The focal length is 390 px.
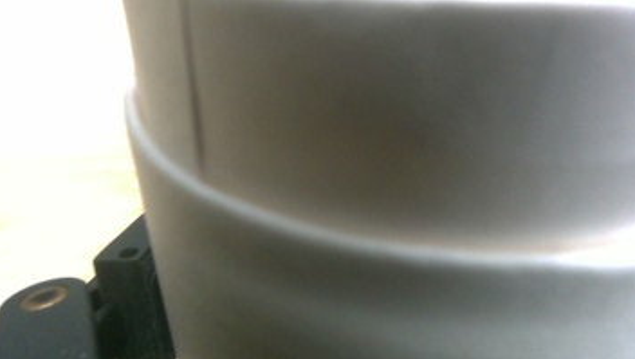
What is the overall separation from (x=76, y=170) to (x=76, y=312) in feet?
0.649

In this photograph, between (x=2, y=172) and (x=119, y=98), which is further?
(x=119, y=98)

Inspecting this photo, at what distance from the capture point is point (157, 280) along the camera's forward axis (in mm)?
73

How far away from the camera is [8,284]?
18.1 centimetres

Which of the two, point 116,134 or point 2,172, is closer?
point 2,172

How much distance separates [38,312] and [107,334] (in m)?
0.012

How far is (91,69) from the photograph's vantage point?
0.287 meters

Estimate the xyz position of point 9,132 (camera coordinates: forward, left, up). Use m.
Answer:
(0.225, 0.171, 0.026)

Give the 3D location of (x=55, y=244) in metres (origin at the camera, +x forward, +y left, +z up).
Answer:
(0.201, 0.131, -0.032)

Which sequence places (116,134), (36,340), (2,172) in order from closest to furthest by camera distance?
(36,340) < (2,172) < (116,134)

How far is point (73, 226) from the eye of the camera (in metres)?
0.212

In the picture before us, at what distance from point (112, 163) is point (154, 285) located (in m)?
0.203

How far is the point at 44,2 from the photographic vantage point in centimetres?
30.2

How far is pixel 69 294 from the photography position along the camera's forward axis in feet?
0.224

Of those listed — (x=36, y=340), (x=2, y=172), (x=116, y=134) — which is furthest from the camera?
(x=116, y=134)

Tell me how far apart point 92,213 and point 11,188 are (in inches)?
1.52

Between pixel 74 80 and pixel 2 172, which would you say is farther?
pixel 74 80

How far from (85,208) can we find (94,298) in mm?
172

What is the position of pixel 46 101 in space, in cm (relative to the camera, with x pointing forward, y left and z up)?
(24.9, 16.8, 4.8)

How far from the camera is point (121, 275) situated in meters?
0.070

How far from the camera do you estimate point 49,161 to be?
0.742 ft

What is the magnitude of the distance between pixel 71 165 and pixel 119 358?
19.5 centimetres

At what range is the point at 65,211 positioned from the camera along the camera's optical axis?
214 mm
